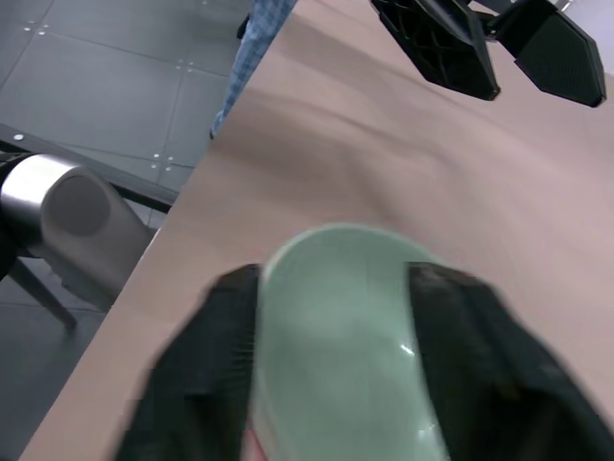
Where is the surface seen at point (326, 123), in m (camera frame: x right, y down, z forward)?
(0.021, -0.090, 0.322)

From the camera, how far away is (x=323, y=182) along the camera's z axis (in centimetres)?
28.3

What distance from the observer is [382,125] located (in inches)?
13.53

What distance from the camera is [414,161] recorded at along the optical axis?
333mm

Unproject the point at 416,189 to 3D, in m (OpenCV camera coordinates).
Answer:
(0.096, -0.033, 0.316)

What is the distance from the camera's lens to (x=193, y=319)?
7.4 centimetres

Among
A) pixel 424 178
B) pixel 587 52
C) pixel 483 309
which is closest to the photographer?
pixel 483 309

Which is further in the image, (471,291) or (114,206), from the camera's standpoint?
(114,206)

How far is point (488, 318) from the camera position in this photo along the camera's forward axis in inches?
2.63

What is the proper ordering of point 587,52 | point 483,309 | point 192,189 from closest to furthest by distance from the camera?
1. point 483,309
2. point 587,52
3. point 192,189

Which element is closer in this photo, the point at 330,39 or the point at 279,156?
the point at 279,156

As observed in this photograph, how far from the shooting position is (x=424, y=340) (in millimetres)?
84

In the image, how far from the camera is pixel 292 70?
33.9cm

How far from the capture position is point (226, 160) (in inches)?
10.19

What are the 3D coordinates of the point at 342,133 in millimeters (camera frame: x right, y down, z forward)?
(35, -81, 322)

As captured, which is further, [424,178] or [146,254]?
[424,178]

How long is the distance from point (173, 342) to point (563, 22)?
7.79 inches

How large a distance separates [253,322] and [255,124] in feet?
0.776

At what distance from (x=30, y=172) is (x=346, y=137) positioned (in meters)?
0.270

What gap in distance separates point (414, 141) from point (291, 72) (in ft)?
0.421

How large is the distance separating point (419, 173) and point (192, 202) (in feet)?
0.647

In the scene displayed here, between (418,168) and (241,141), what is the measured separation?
0.514 feet

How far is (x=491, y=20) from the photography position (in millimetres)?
174
